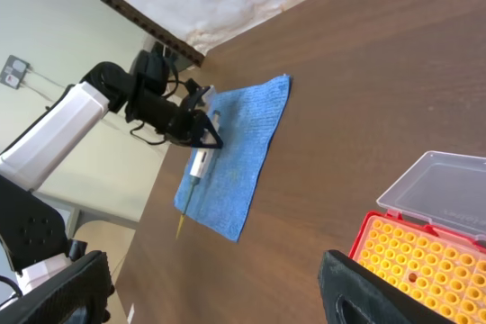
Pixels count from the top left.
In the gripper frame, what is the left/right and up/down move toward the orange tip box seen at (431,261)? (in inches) 6.1 in to the right and 3.5 in down
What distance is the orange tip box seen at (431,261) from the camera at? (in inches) approximately 8.3 in
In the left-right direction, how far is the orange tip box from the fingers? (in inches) 6.1 in to the right
